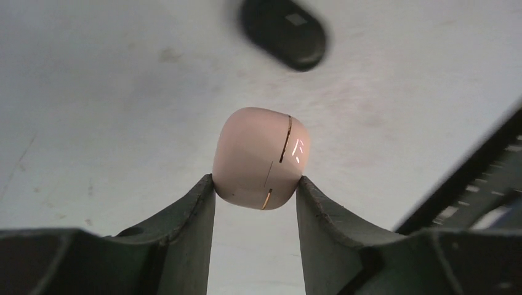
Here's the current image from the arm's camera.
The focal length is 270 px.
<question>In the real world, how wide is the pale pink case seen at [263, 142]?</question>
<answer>About 44mm across.</answer>
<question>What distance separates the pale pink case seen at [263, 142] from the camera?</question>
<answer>Its depth is about 122mm.</answer>
